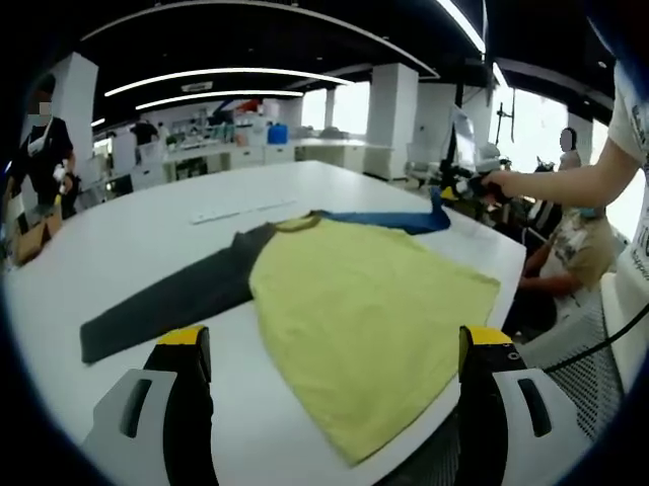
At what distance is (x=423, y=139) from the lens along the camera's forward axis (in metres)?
4.12

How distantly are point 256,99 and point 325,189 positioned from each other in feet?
20.15

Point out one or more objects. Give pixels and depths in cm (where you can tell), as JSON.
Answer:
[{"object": "yellow-bodied long-sleeved cotton shirt", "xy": [370, 304], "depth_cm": 27.4}, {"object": "white round-cornered table", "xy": [123, 238]}]

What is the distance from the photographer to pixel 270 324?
0.23 m

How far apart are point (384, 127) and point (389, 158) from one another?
74.1 centimetres

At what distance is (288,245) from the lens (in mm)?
392

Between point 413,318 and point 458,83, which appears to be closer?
point 413,318

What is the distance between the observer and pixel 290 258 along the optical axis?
356mm

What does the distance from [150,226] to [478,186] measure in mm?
837

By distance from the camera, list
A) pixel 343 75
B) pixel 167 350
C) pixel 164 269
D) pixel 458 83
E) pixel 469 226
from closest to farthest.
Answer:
1. pixel 167 350
2. pixel 164 269
3. pixel 469 226
4. pixel 458 83
5. pixel 343 75

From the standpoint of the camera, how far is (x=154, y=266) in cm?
29.5

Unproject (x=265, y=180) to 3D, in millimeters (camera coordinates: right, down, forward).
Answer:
(-268, -229, 795)

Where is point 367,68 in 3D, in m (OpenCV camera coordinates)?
(0.747, -3.754, 3.589)

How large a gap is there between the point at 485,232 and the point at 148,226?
0.96 meters

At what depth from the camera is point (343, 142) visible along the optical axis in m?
3.12

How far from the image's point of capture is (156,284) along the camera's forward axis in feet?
0.85

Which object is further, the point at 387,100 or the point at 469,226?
the point at 387,100

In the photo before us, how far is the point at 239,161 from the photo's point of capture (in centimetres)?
212.0
